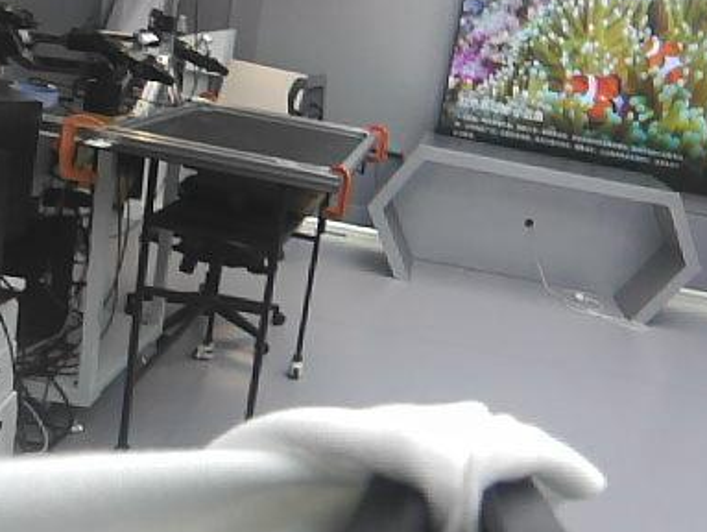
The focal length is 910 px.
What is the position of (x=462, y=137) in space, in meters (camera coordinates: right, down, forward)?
(0.550, -0.649, 4.584)

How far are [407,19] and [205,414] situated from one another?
2.404 m

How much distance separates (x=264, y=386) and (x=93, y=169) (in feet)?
3.162

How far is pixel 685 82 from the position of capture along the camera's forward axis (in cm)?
424.3

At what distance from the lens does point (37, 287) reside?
8.840 ft

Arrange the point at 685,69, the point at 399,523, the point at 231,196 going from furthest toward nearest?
the point at 685,69 > the point at 231,196 > the point at 399,523

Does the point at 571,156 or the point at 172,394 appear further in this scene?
the point at 571,156

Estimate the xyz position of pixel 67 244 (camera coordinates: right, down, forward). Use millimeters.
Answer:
(-820, -60, 2728)

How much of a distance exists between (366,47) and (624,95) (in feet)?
4.257

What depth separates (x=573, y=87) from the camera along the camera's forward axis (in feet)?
14.446

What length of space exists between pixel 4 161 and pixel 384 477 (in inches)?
90.45

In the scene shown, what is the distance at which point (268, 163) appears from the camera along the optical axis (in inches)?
98.39

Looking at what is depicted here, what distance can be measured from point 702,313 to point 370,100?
215.8 cm

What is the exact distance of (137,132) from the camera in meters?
2.596

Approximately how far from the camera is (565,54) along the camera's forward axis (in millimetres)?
4380

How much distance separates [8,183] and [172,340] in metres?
1.283

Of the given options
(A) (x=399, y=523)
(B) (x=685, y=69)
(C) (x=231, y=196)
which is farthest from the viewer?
(B) (x=685, y=69)

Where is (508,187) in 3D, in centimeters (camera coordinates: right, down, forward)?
(79.0, -40.1, 460.2)

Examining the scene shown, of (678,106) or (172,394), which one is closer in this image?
(172,394)

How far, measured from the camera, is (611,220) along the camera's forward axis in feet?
14.852

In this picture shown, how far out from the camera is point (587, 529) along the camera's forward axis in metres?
2.616

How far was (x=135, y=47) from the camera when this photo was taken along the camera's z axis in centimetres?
271.6

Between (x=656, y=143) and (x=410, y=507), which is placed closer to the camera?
(x=410, y=507)
